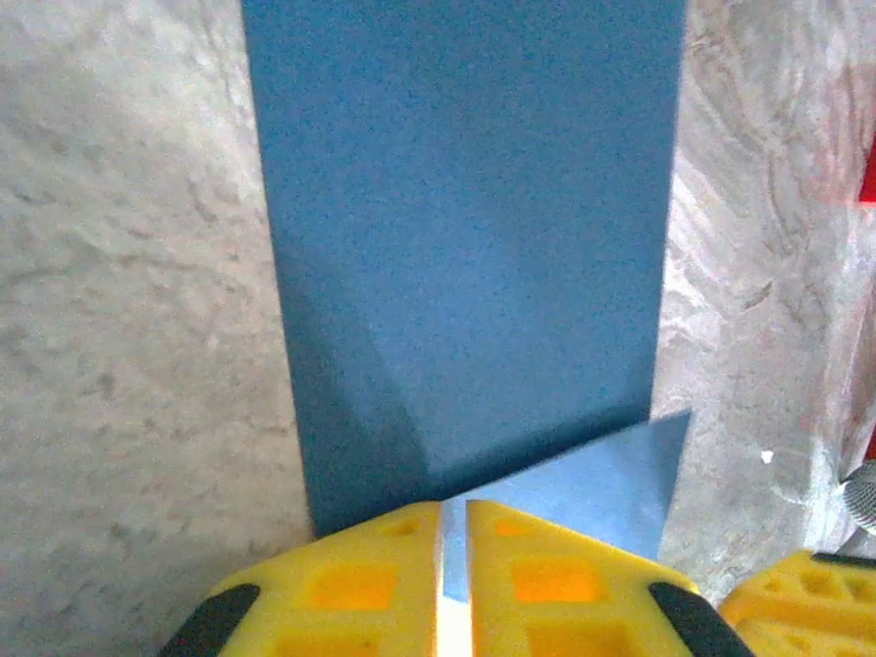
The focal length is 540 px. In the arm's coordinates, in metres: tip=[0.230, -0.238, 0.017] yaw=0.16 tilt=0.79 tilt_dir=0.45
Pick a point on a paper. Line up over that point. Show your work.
Paper: pixel (466, 234)
Going straight down, the gripper lands at: (428, 516)
Offset right in the image ≈ 0.008 m
Offset up in the image ≈ 0.050 m
Image right, in the arm's axes = (cos(yaw), sin(yaw)) = (cos(0.16), sin(0.16)) = (0.987, 0.159)
Image up, in the arm's axes = (-sin(yaw), cos(yaw)) = (-0.159, 0.987)
Move = offset right * image right + offset up * image up = 0.008 * (0.987, 0.159) + 0.050 * (-0.159, 0.987) = (0.000, 0.051) m
Goal = tip + move = (0.230, -0.238) + (0.000, 0.051) = (0.230, -0.187) m
Distance to move = sqrt(0.000^2 + 0.051^2) = 0.051 m
Lined up before moving (within 0.02 m)? 0.051 >= 0.02, so no
